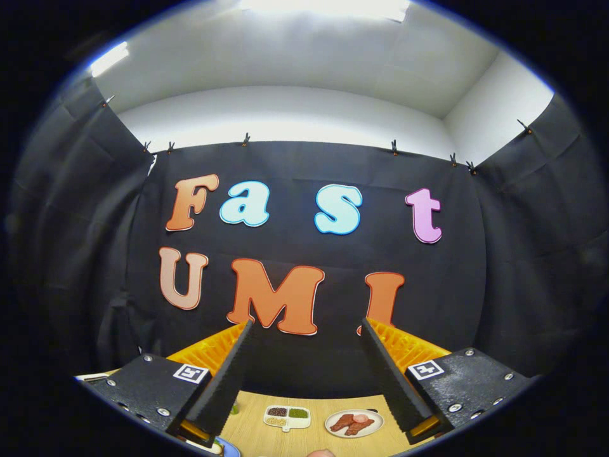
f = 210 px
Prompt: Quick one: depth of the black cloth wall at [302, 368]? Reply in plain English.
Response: 58 cm, roughly.

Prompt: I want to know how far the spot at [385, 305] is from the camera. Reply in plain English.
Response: 61 cm.

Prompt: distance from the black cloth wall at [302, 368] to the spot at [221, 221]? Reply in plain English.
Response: Somewhere around 71 cm.

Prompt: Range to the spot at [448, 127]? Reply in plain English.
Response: I'd estimate 156 cm.

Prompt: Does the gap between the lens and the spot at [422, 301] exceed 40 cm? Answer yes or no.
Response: Yes.

